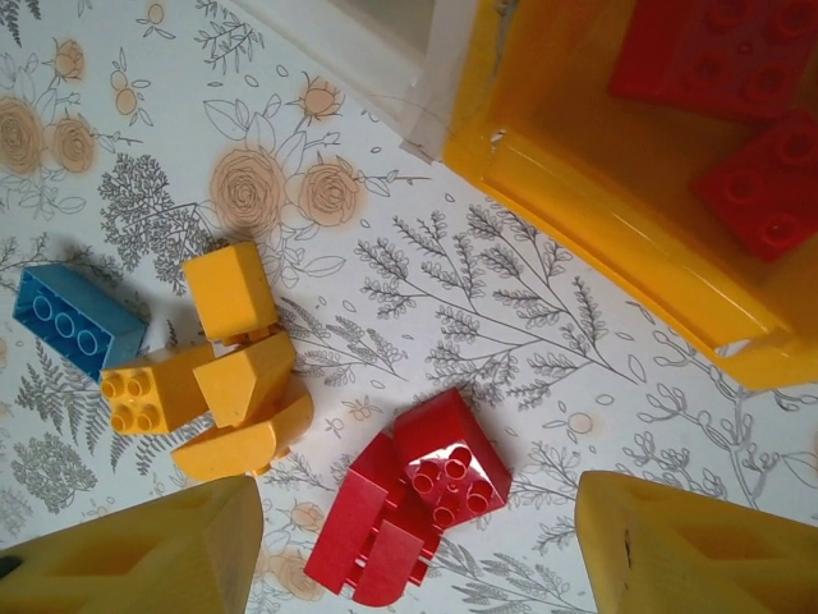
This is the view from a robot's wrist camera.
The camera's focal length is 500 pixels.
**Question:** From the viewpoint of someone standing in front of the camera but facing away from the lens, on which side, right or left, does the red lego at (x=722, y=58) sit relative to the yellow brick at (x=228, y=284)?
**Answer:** Right

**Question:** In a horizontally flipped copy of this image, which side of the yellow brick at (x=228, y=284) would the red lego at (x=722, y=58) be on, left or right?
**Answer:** Left

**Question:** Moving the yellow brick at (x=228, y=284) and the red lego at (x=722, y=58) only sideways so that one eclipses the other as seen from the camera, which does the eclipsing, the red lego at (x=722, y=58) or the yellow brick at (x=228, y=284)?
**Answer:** The red lego

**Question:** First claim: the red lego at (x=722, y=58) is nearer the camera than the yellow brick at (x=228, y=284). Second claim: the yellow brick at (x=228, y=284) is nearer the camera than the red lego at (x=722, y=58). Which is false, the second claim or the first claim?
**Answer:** The second claim

